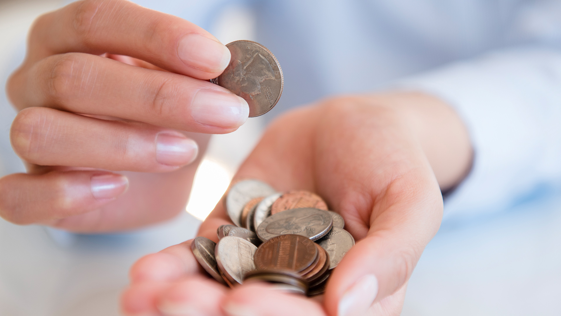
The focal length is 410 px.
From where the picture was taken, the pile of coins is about 124 millimetres away.
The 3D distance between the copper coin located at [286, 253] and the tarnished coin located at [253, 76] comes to 55 millimetres.
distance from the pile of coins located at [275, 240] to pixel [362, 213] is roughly 31 millimetres
